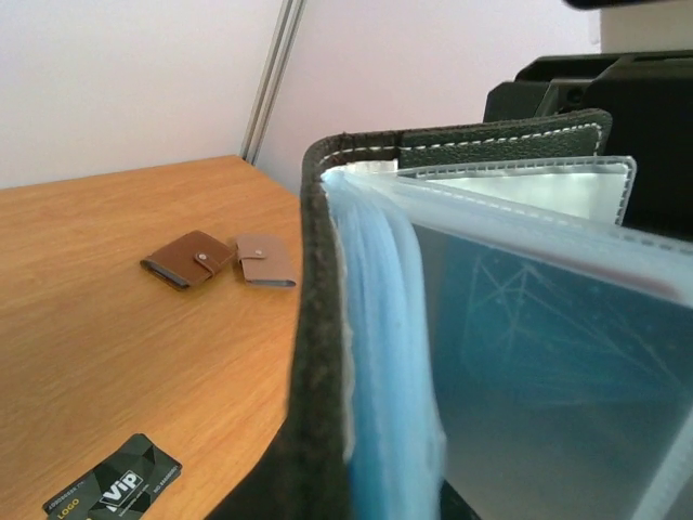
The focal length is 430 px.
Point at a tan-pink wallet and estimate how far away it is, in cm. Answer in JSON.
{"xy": [264, 260], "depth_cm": 62.4}
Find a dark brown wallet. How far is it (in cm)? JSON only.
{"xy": [188, 258], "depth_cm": 56.5}
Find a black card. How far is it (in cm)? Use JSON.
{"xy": [113, 488], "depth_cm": 33.8}
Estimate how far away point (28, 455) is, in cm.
33.4
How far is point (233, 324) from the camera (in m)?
0.526
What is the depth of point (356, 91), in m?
0.779
